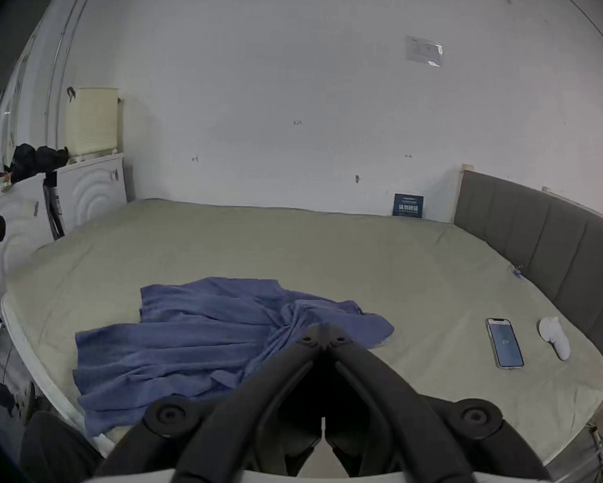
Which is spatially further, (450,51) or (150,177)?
(150,177)

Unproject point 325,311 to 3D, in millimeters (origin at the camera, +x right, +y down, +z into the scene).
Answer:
(41, 126, 387)

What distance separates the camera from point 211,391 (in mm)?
266

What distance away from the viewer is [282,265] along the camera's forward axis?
628mm

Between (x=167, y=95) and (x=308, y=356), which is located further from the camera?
(x=167, y=95)

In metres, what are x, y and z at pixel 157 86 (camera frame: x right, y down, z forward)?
(-1.002, -1.000, 1.041)

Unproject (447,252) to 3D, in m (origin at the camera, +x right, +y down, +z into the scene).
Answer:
(0.525, 0.045, 0.681)

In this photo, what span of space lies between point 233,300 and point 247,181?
0.927 m

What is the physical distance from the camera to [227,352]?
326mm

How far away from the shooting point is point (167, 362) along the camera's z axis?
292mm

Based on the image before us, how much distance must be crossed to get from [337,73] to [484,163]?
39.03 inches

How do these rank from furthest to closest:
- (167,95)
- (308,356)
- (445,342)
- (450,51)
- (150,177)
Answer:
(150,177), (167,95), (450,51), (445,342), (308,356)

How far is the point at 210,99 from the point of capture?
105.2cm

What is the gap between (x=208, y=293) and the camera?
461 millimetres

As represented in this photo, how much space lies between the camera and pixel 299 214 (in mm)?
1099

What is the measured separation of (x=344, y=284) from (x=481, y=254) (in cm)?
54.6

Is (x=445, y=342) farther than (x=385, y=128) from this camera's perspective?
No

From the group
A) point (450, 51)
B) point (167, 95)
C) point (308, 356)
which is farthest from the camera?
point (167, 95)

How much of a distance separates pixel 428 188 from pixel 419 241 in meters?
0.482

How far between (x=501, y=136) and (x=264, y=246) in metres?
1.457

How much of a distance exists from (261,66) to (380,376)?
1349 millimetres

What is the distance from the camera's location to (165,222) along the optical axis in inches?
35.77

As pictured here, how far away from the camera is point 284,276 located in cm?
57.8
